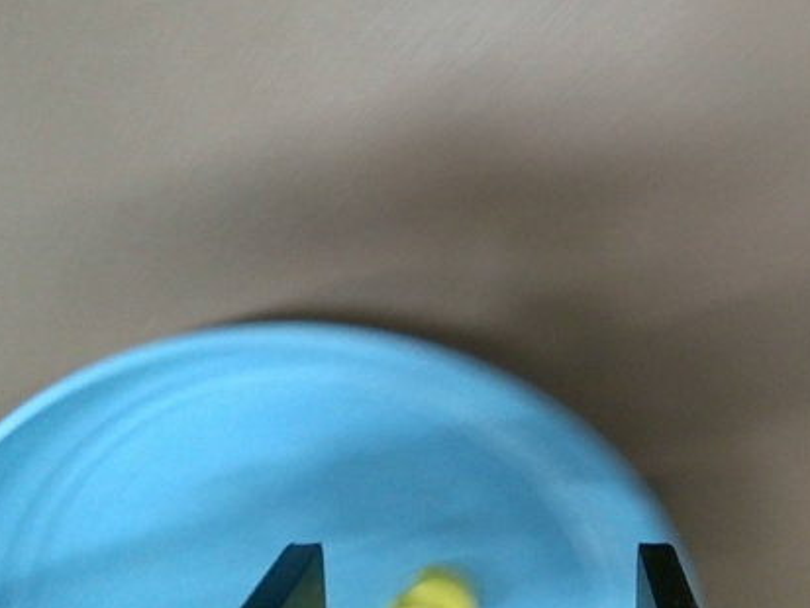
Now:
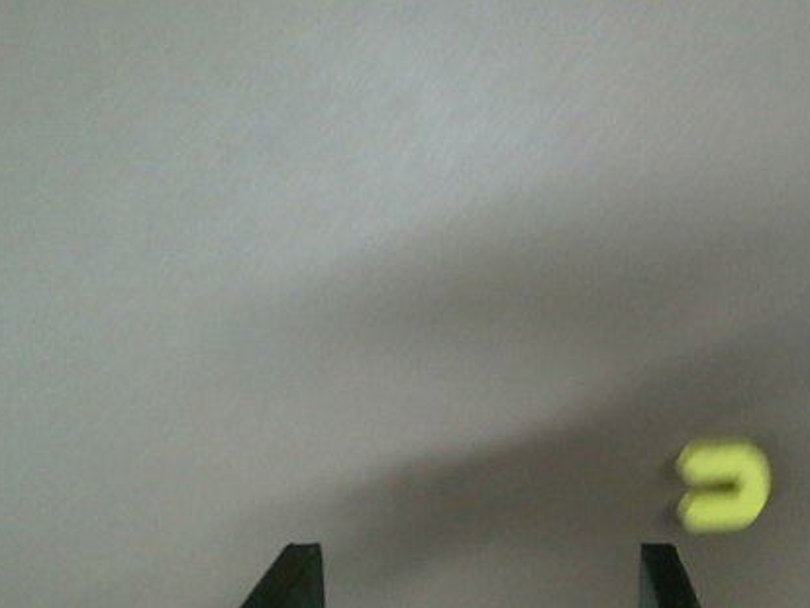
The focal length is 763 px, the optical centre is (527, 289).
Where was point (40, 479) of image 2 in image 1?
out of view
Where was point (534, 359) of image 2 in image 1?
out of view
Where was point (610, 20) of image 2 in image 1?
out of view
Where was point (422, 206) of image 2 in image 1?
out of view
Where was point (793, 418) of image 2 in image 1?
out of view
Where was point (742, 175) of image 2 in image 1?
out of view
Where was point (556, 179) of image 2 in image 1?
out of view
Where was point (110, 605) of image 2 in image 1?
out of view
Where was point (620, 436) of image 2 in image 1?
out of view
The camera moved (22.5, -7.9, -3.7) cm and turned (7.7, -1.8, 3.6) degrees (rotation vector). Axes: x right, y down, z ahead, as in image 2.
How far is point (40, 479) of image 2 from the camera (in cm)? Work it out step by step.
Same point in image 1: out of view, so can't triangulate
Depth by eye: about 22.4 cm
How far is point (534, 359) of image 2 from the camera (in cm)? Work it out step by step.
Same point in image 1: out of view, so can't triangulate
Depth by eye: about 22.5 cm
